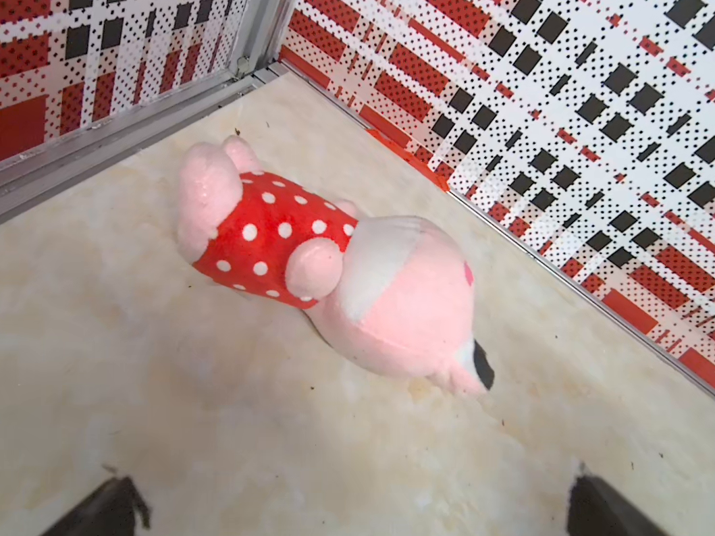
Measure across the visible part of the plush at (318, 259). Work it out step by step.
Real size ~ 17.1 cm
Endpoints: (179, 199), (472, 327)
Size in the image = sqrt((472 - 179)**2 + (327 - 199)**2) = 320 px
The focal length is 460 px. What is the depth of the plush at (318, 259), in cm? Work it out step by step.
Distance from the camera = focal length * real size / size in the image = 460 * 17.1 / 320 = 24.6 cm
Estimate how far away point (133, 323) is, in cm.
24.2
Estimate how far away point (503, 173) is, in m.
0.527
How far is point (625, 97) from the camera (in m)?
0.443
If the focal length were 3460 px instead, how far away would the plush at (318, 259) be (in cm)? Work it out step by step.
Distance from the camera = focal length * real size / size in the image = 3460 * 17.1 / 320 = 184.9 cm
